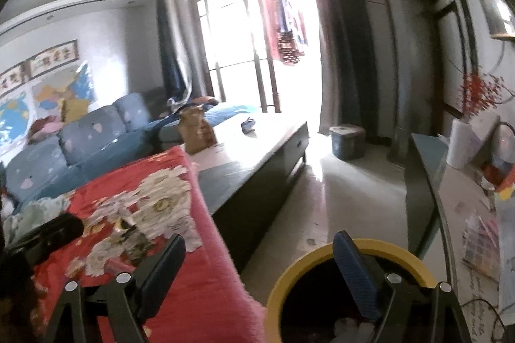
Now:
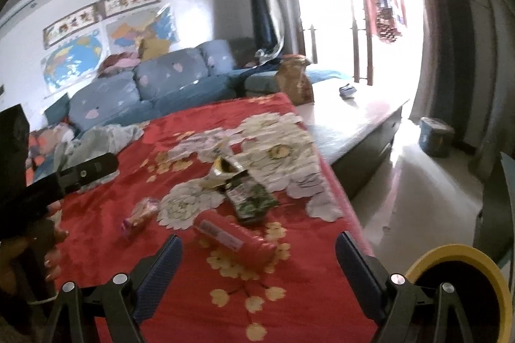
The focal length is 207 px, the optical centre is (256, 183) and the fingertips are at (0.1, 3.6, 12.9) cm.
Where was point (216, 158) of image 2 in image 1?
[117, 219]
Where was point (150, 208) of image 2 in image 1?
[79, 264]
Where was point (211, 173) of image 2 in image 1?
[114, 231]
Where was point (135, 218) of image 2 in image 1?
[70, 273]
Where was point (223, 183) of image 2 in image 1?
[121, 237]
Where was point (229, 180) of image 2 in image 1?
[124, 235]
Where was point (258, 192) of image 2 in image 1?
[141, 239]
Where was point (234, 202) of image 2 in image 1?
[127, 249]
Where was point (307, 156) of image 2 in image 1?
[181, 204]
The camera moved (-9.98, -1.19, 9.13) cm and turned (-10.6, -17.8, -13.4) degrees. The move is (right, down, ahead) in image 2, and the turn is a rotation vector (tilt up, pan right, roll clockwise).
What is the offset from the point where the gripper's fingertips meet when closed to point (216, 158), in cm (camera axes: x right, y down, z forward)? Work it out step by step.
Same point in image 1: (117, 219)
Lens distortion: too large to triangulate
Depth ~ 33.0 cm
Right of the camera ~ -6.5 cm
Down from the camera ~ -4.1 cm
From the fingertips = (right, down, depth) - fingertips = (-6.5, -4.1, 33.0) - (0.1, 3.6, 12.9) = (-6.6, -7.7, 20.1) cm
Between the fingers? no
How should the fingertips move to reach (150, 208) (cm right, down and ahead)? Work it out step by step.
Same point in image 1: (79, 264)
Lens distortion: too large to triangulate
Depth ~ 26.4 cm
Right of the camera ~ -15.0 cm
Down from the camera ~ 3.5 cm
From the fingertips = (right, down, depth) - fingertips = (-15.0, 3.5, 26.4) - (0.1, 3.6, 12.9) = (-15.1, -0.1, 13.5) cm
Between the fingers? no
